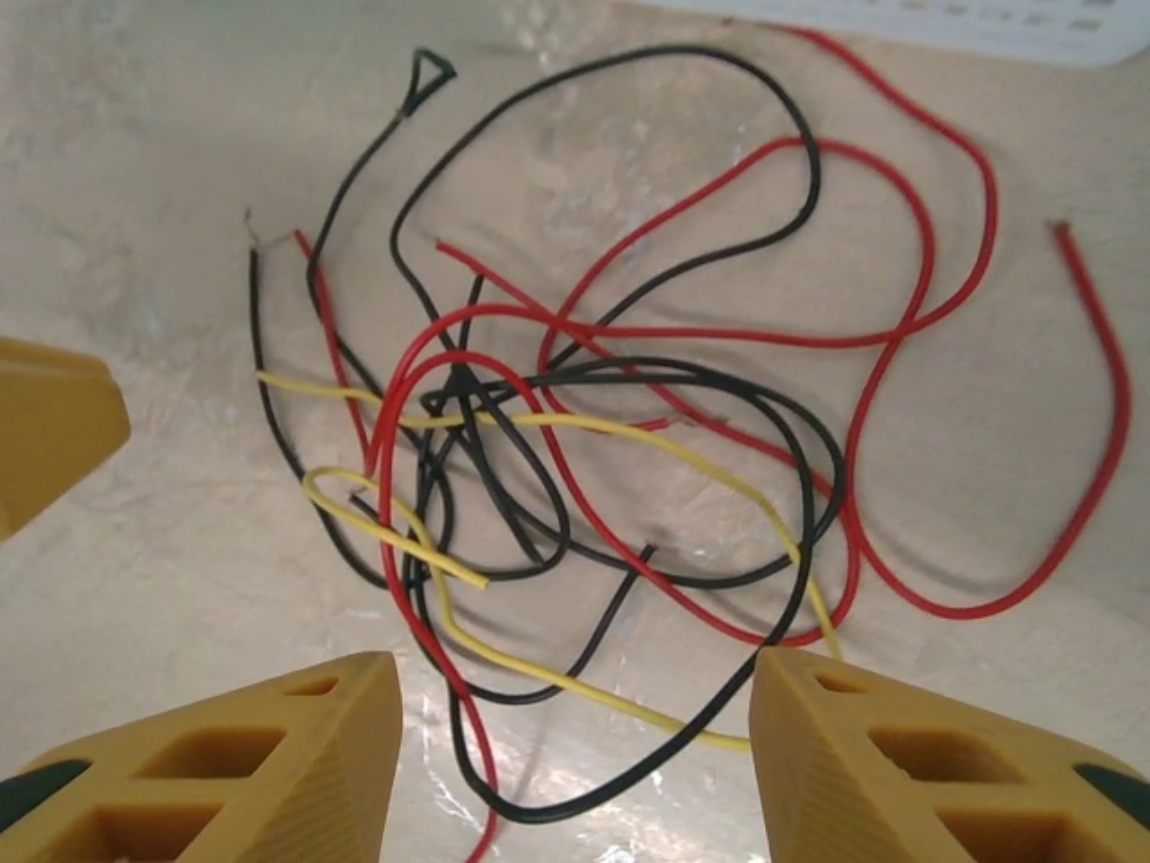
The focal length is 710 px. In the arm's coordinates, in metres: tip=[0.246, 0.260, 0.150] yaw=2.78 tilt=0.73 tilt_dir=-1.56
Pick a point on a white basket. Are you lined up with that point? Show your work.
White basket: at (1052, 31)
Going straight down, the gripper lands at: (711, 619)
Error right in the image ~ 0.101 m
Error up in the image ~ 0.158 m
Image right, in the arm's axes = (cos(yaw), sin(yaw)) = (cos(2.78), sin(2.78)) = (-0.935, 0.354)
Image up, in the arm's axes = (-sin(yaw), cos(yaw)) = (-0.354, -0.935)
Move = error right * image right + error up * image up = 0.101 * (-0.935, 0.354) + 0.158 * (-0.354, -0.935) = (-0.150, -0.112) m
Target = tip + move = (0.246, 0.260) + (-0.150, -0.112) = (0.096, 0.148) m
Distance to move = sqrt((-0.150)**2 + (-0.112)**2) = 0.187 m
Lined up (within 0.02 m)? 0.187 >= 0.02, so no
